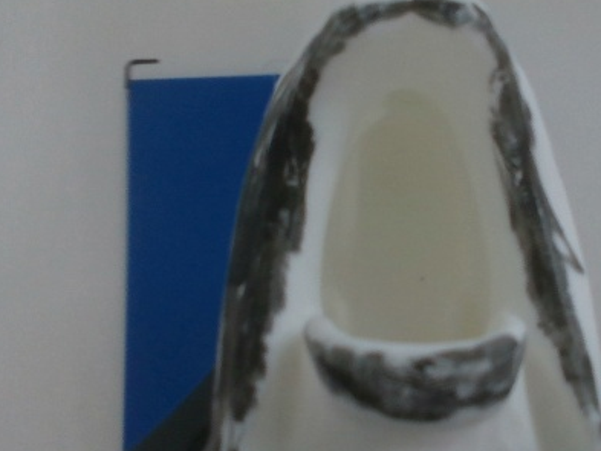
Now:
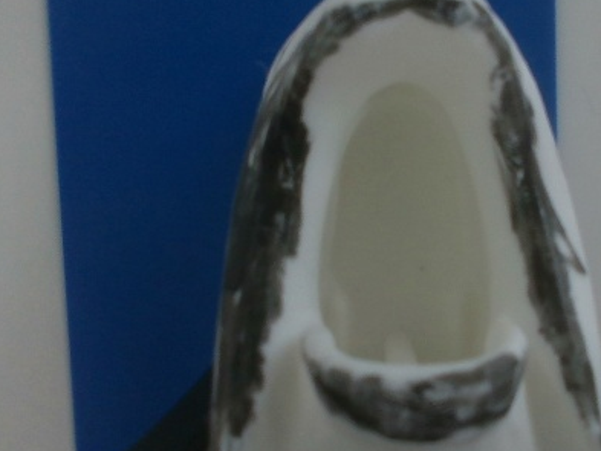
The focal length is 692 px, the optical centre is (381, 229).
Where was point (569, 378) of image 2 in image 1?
on the gripper
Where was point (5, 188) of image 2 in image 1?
[99, 252]
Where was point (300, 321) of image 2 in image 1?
moved
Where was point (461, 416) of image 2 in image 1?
moved
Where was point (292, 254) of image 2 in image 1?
moved
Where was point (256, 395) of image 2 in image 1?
on the gripper
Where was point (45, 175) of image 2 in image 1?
[124, 244]
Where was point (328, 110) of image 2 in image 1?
moved
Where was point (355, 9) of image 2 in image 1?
moved
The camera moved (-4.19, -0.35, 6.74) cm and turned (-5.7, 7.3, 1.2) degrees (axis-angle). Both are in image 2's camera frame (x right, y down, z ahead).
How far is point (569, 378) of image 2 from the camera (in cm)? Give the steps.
Match in image 1: it moves with the camera, so can't triangulate
Estimated depth ≈ 10.0 cm
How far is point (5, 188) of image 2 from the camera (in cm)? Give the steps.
Match in image 1: (99, 252)
Lens distortion: small
Corrected for the turn = (99, 252) rotated by (5.7, -7.3, -1.2) degrees = (-11, 190)
Parallax in x = -11 - 5 = -16 px
Pixels from centre = -11 - 381 = -392 px
Depth = (focal length · move right - pixels from centre · move ahead) / parallax = (692 · (-4.19) - (-392) · 6.74) / (-16) = (-2899.48 - (-2642.08)) / (-16) = -257.4 / (-16) = 16.1 cm
